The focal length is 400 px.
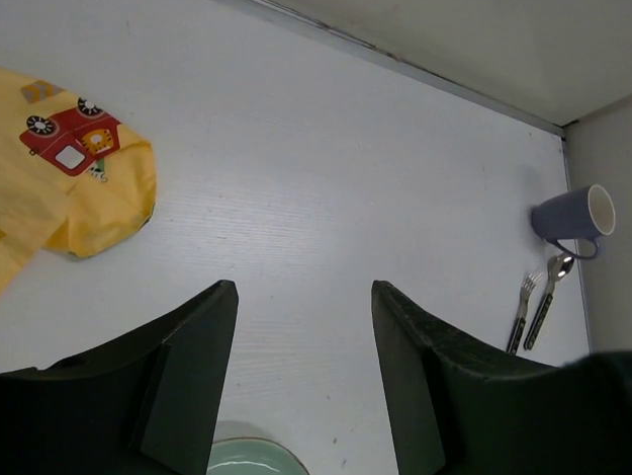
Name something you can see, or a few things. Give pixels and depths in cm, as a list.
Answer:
- blue-grey mug [572,224]: 63.2 cm
- fork [522,310]: 63.5 cm

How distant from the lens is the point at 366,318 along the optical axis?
0.478 meters

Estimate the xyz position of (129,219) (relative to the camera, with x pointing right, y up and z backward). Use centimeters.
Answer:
(-16.5, 1.6, -35.1)

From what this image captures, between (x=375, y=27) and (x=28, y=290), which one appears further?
(x=375, y=27)

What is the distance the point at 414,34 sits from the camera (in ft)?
1.846

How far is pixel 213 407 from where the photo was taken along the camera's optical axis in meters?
0.117

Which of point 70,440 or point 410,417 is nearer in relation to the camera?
point 70,440

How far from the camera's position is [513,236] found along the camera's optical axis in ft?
2.168

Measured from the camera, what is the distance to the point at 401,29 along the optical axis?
553 mm

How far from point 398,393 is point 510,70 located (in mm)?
698

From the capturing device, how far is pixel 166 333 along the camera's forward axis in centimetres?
9.1

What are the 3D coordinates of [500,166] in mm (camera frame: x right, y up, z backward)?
(316, 121, -676)

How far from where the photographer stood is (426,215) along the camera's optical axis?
1.842 ft

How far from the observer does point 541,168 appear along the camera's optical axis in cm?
74.4

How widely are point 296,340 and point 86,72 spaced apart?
33.3 cm

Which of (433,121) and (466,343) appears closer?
(466,343)

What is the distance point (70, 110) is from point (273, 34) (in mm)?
257

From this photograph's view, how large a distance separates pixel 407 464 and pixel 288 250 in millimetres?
352
